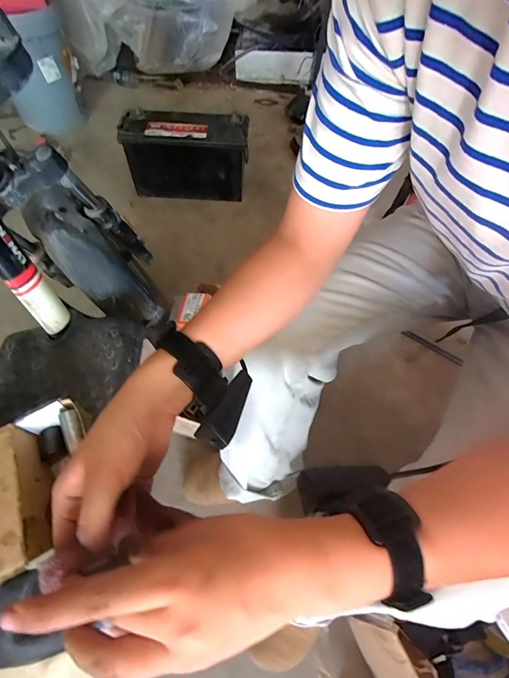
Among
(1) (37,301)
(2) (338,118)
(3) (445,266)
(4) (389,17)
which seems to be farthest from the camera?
(1) (37,301)

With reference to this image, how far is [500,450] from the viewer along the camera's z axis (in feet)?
0.830

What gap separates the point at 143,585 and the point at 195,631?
0.032 m

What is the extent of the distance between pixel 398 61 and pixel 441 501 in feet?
0.925

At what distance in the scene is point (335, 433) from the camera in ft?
2.464

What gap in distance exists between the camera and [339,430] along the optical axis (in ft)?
2.483

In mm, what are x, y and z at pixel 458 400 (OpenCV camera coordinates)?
(231, 69, 384)

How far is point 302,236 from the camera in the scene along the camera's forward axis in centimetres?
32.0

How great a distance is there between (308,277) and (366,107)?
141mm

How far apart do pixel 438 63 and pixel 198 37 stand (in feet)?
5.660

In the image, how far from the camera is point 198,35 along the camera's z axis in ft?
4.732

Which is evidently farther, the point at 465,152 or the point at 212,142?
the point at 212,142

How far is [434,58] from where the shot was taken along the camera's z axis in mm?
191

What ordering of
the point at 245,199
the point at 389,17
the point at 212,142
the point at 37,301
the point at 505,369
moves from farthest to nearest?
the point at 245,199 → the point at 212,142 → the point at 37,301 → the point at 505,369 → the point at 389,17

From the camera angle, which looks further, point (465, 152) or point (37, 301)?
point (37, 301)

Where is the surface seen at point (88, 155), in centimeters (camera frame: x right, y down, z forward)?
(-66.5, -73.6, 136.3)

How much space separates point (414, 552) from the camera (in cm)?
20.2

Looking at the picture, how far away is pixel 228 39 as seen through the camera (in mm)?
1567

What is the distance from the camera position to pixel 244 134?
1017 mm

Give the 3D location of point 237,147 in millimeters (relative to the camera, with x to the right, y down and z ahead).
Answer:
(-52, -579, 1025)

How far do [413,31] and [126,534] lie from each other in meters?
0.330

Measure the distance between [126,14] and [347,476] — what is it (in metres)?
1.874

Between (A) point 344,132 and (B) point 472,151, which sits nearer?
(B) point 472,151
